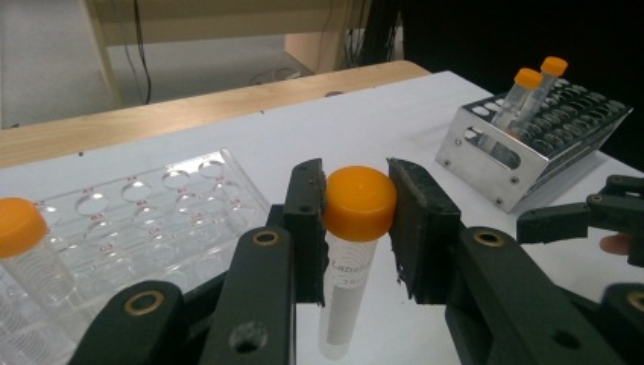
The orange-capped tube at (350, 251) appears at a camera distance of 4.0 in.
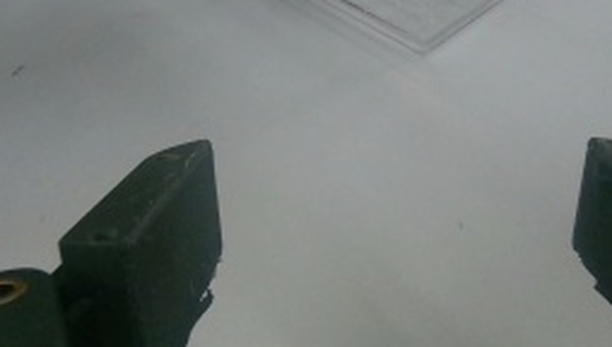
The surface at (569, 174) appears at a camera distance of 7.6 in.
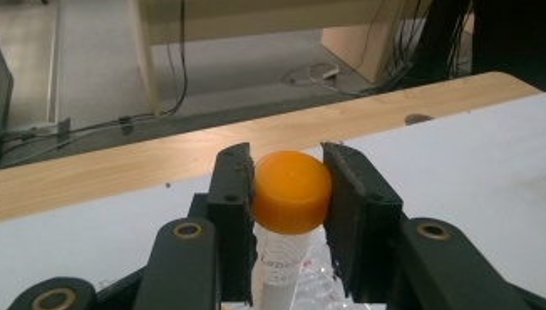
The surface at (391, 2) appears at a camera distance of 66.8 in.
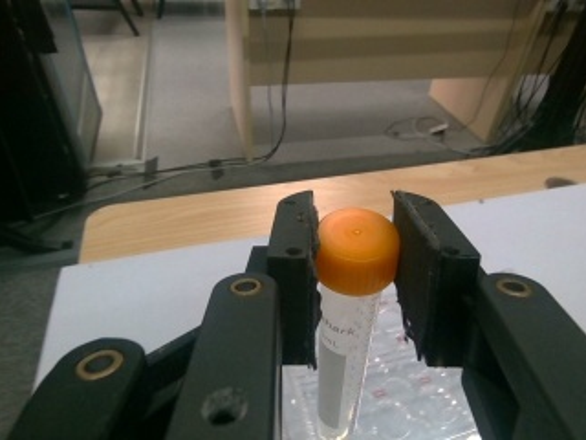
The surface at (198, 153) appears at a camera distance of 68.2 in.
